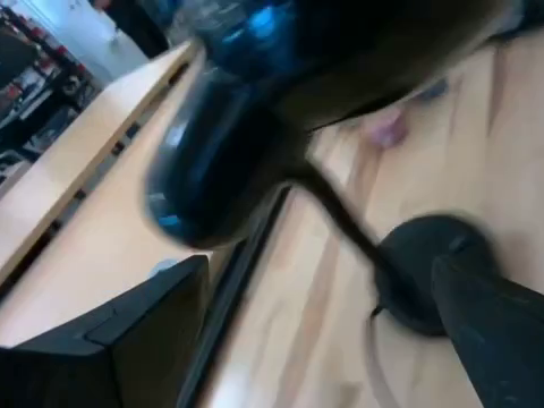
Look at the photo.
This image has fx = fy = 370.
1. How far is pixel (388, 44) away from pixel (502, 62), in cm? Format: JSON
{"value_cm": 53.7}
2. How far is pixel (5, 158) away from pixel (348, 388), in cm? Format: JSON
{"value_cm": 276.0}
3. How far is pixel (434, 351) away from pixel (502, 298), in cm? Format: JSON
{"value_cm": 30.4}
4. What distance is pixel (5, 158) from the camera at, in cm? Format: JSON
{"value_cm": 241.0}
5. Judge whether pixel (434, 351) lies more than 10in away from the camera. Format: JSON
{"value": true}
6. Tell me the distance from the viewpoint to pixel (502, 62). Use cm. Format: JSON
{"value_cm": 52.9}
